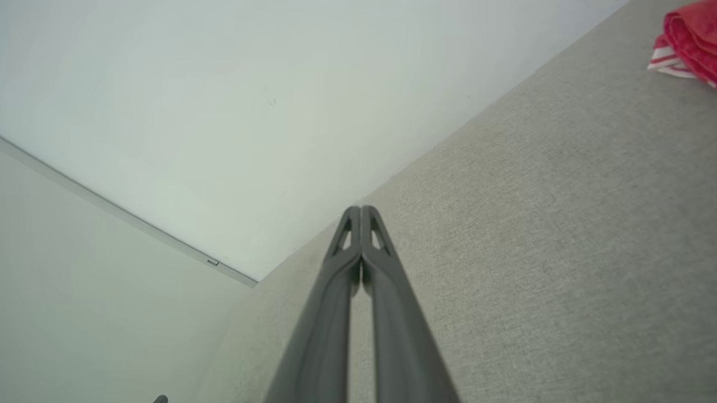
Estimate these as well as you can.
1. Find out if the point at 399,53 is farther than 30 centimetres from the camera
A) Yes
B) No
A
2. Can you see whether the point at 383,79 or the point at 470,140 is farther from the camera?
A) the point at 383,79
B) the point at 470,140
A
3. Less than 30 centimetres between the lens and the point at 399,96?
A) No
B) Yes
A
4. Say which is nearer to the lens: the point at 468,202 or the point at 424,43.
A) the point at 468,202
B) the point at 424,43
A
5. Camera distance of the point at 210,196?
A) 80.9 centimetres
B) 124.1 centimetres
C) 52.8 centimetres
A
